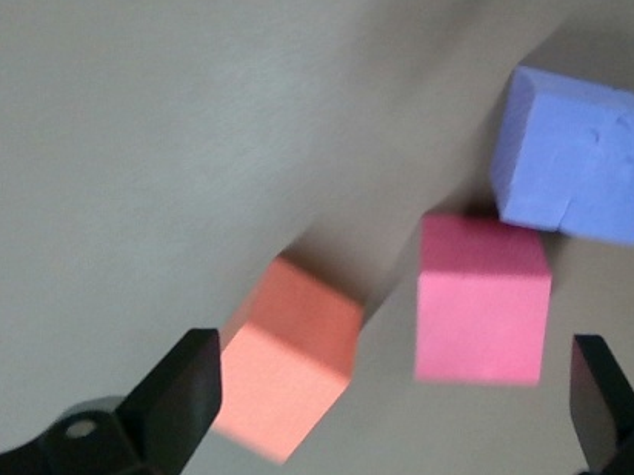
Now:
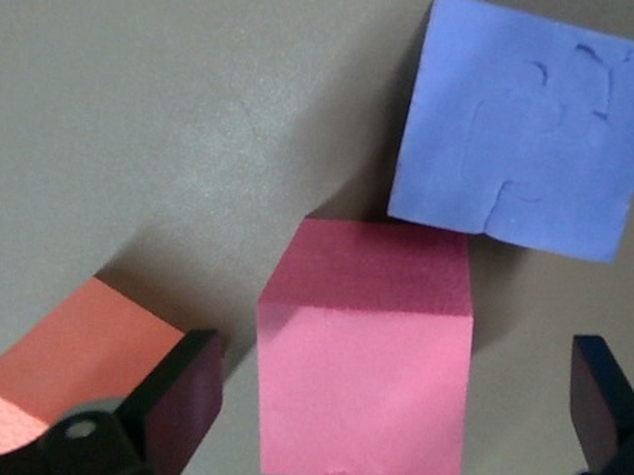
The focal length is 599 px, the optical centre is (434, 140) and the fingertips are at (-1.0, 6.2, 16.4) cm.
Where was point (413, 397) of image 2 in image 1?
[514, 328]
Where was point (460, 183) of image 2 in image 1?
[546, 200]
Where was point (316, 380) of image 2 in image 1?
[456, 318]
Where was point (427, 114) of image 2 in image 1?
[527, 159]
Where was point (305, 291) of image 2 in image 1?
[443, 264]
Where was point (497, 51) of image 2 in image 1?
[570, 123]
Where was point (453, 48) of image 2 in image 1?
[544, 121]
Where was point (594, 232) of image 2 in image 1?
[625, 229]
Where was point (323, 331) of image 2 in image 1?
[456, 289]
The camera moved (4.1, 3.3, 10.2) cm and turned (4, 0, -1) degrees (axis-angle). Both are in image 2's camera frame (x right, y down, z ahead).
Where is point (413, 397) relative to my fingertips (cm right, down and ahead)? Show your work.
Match in image 1: (514, 328)
Lens distortion: small
Corrected for the turn = (514, 328) rotated by (-4, 0, 1) degrees = (512, 376)
Shift in x = 512 - 413 = 99 px
Pixels from centre = 512 - 434 = 78 px
Depth = (focal length * move right - pixels from centre * move ahead) / shift = (599 * 4.1 - 78 * 10.2) / 99 = (2455.9 - 795.6) / 99 = 1660.3 / 99 = 16.8 cm
Right of the camera = (x - centre x) * depth / focal length = (413 - 434) * 16.8 / 599 = -0.6 cm
Down from the camera = (y - centre y) * depth / focal length = (397 - 140) * 16.8 / 599 = 7.2 cm
Offset = (right, down, depth) - fingertips = (-0.6, 7.2, 16.8) - (-1.0, 6.2, 16.4) = (0.4, 1.0, 0.4) cm
If I closed now, would that point be between the fingertips? maybe
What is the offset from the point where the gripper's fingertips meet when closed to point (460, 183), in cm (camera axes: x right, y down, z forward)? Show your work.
Match in image 1: (546, 200)
Lens distortion: small
Corrected for the turn = (546, 200) rotated by (-4, 0, 1) degrees = (546, 245)
Shift in x = 546 - 460 = 86 px
Pixels from centre = 546 - 434 = 112 px
Depth = (focal length * move right - pixels from centre * move ahead) / shift = (599 * 4.1 - 112 * 10.2) / 86 = (2455.9 - 1142.4) / 86 = 1313.5 / 86 = 15.3 cm
Right of the camera = (x - centre x) * depth / focal length = (460 - 434) * 15.3 / 599 = 0.7 cm
Down from the camera = (y - centre y) * depth / focal length = (183 - 140) * 15.3 / 599 = 1.1 cm
Offset = (right, down, depth) - fingertips = (0.7, 1.1, 15.3) - (-1.0, 6.2, 16.4) = (1.7, -5.1, -1.1) cm
If I closed now, would that point be between the fingertips? no
